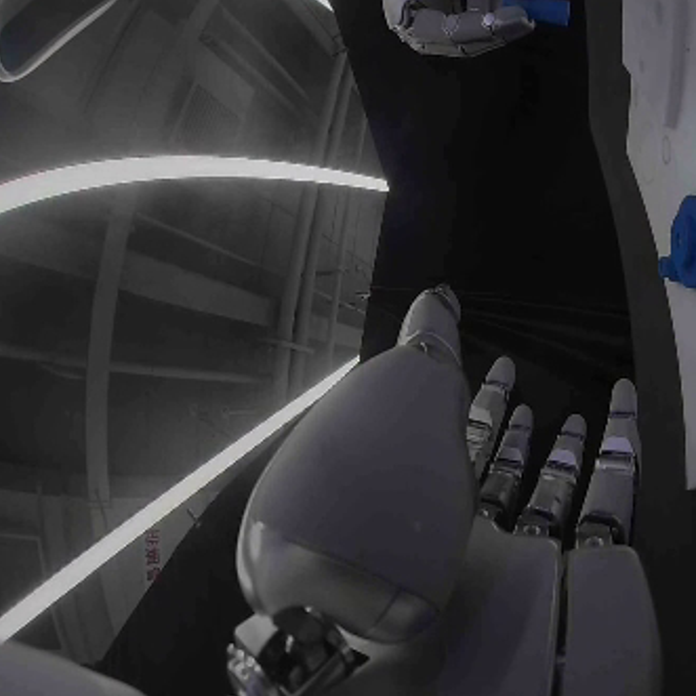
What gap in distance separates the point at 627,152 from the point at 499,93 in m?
1.106

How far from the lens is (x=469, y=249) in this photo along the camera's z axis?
136.3 centimetres

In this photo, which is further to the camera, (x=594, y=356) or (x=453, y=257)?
(x=453, y=257)

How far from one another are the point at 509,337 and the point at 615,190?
0.823 m

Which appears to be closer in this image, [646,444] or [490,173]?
[646,444]

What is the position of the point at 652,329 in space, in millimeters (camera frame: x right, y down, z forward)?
(333, -15, 189)

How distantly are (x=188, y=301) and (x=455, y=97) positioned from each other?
231.9 centimetres

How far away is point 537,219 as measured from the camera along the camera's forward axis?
107.4 centimetres

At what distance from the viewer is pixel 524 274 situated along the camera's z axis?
112.5 cm

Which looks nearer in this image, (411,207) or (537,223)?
(537,223)

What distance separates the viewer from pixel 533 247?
1095mm

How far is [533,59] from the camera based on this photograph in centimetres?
78.4

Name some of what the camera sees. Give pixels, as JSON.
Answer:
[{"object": "dim grey ceiling", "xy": [51, 381]}]

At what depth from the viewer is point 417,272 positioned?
64.25 inches

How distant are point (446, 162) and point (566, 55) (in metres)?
0.784

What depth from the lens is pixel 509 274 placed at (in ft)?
3.885

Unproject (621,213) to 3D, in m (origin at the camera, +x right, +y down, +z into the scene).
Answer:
(0.411, -0.170, 0.274)

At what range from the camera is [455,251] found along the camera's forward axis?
1436mm
